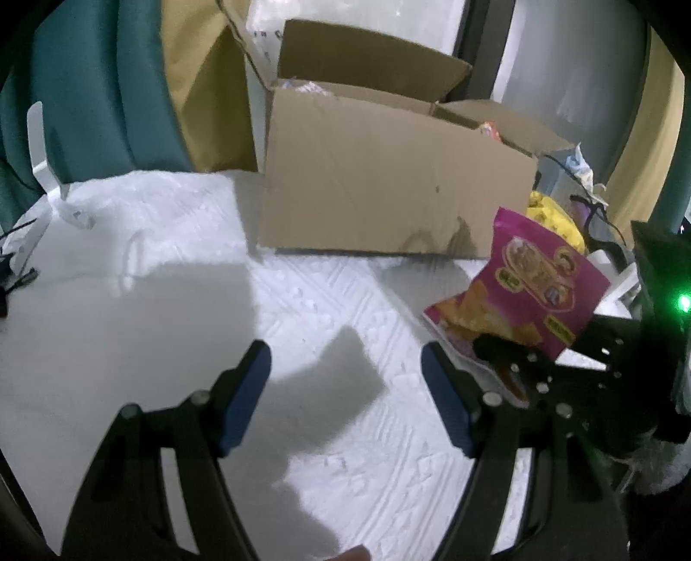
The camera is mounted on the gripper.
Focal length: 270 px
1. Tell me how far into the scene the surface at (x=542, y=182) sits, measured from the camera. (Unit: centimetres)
The surface at (x=542, y=182) sits 36.0 centimetres from the camera.
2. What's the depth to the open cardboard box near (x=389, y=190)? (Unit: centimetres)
The depth of the open cardboard box near (x=389, y=190) is 18.9 centimetres.
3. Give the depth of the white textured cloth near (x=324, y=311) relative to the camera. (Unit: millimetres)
The white textured cloth near (x=324, y=311) sits 186 millimetres from the camera.
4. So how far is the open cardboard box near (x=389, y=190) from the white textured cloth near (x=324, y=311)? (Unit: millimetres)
A string stretched from the open cardboard box near (x=389, y=190) to the white textured cloth near (x=324, y=311) would measure 101 millimetres.
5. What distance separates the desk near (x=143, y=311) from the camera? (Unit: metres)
The depth of the desk near (x=143, y=311) is 0.150 metres.
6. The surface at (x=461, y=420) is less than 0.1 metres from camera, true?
Yep.
